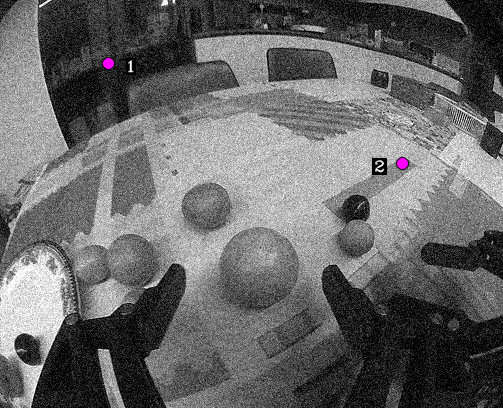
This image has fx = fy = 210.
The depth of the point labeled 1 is 28.9 in.
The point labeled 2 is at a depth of 9.6 in.
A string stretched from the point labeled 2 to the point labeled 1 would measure 50.8 in.
